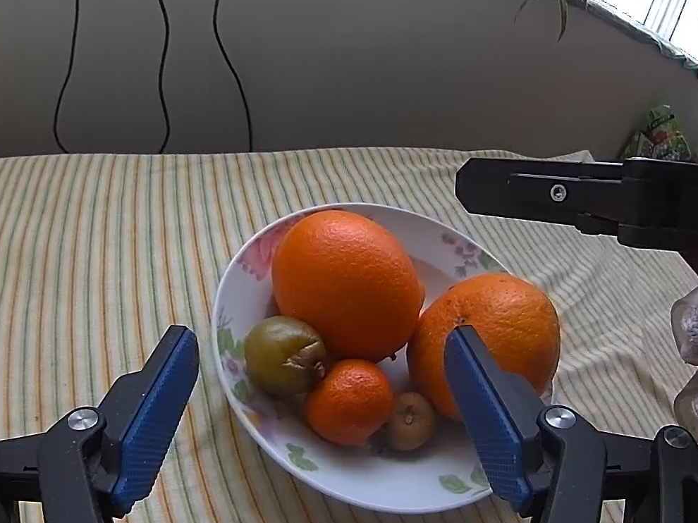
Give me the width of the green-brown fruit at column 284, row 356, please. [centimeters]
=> 3.3 cm
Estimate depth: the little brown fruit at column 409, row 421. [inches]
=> 6.7 in
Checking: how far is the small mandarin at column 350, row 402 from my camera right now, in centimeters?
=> 15.7 cm
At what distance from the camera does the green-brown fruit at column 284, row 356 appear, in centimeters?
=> 16.2 cm
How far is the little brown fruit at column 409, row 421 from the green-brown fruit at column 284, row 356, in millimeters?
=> 63 mm
